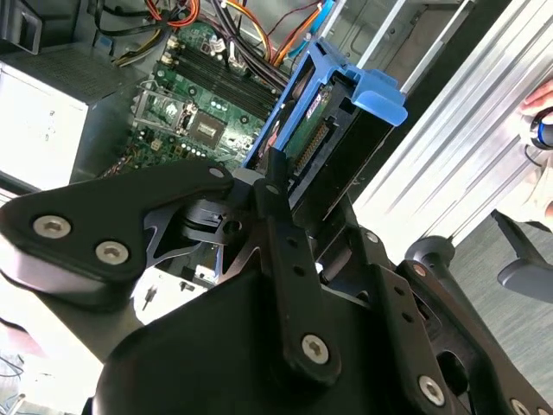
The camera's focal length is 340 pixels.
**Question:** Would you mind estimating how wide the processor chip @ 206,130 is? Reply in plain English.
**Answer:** The processor chip @ 206,130: about 1.6 inches.

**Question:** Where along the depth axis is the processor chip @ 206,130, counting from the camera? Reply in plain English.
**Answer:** Roughly 18.1 inches from the viewpoint.

